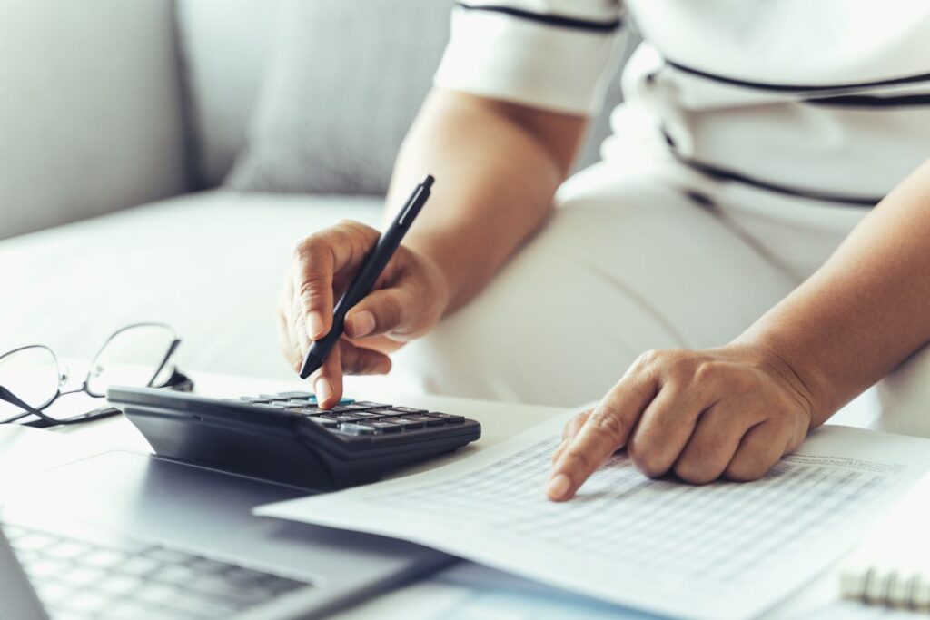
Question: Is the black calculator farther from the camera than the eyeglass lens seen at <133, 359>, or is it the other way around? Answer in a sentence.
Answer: I think the eyeglass lens.

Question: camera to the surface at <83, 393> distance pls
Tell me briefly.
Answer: Estimated at 84 centimeters.

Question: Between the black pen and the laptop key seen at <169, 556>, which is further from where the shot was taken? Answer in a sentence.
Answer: That would be the black pen.

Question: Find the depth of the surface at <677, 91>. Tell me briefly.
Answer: Looks like 101 centimeters.

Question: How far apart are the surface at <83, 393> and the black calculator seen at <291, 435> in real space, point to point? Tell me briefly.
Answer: Around 26 centimeters, point to point.

